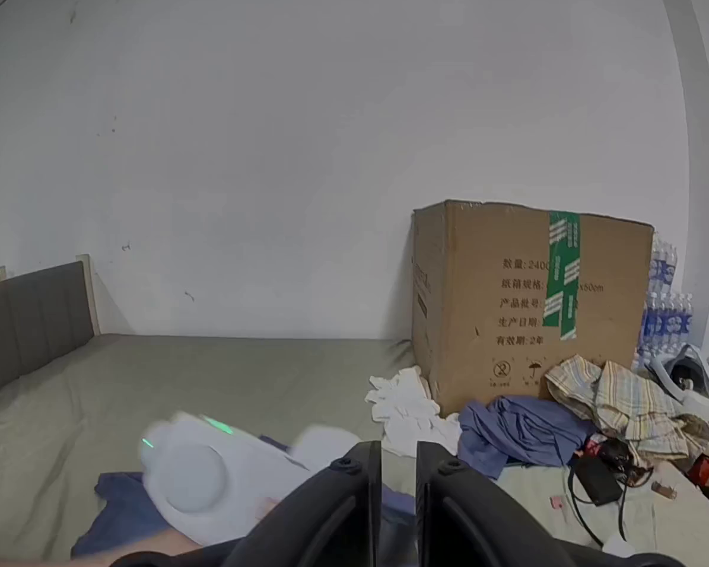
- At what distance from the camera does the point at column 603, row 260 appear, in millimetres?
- 608 mm.
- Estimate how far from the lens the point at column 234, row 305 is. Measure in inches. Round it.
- 52 in.
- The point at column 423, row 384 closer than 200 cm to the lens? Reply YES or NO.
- YES.
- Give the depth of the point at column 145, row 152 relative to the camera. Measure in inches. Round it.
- 49 in.
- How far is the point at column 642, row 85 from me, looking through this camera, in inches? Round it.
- 39 in.
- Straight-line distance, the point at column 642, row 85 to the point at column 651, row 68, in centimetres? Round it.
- 15 cm.
